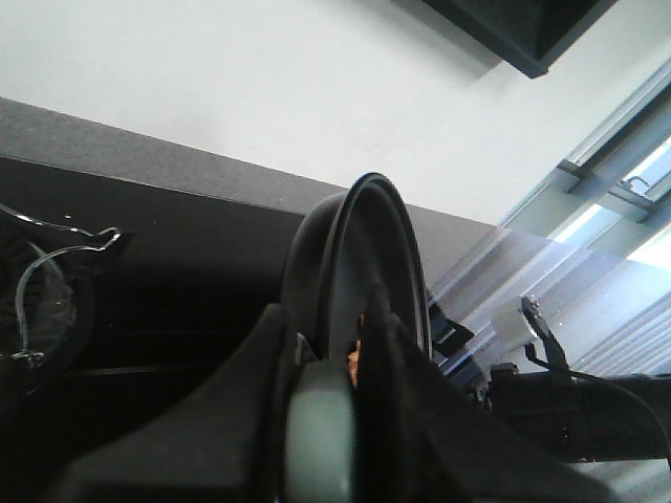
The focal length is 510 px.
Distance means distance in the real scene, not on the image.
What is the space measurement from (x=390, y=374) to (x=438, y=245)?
867 mm

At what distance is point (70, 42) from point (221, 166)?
23.6 cm

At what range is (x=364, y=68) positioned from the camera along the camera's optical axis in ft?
2.263

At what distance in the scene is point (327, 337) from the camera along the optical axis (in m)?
0.142

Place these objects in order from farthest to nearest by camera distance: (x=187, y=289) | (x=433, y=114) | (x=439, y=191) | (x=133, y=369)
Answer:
(x=439, y=191) → (x=433, y=114) → (x=187, y=289) → (x=133, y=369)

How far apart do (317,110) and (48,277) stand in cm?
42.8

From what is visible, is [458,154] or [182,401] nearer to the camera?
[182,401]

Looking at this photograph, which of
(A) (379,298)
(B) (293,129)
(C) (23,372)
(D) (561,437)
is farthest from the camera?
(B) (293,129)

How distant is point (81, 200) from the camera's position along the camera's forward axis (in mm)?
493

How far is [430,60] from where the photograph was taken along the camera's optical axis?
28.63 inches

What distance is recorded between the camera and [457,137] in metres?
0.886

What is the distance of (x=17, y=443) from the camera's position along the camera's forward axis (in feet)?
1.026

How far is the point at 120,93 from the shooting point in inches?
22.85

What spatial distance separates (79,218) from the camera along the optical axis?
47.3 centimetres

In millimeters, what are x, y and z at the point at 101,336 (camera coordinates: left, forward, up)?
(181, 400, -84)

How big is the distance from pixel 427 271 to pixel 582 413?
47.6cm

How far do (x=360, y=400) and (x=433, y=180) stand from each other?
87.5 cm

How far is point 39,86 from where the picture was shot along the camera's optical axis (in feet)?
1.768

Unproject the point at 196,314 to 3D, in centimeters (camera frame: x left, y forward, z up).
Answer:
(12.8, 47.0, -7.9)

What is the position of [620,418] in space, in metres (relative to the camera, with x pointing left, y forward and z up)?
(-0.189, 0.346, -0.127)

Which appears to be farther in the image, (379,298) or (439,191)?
(439,191)

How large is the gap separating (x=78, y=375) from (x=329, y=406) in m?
0.335

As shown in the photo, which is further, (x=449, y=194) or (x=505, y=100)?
(x=449, y=194)
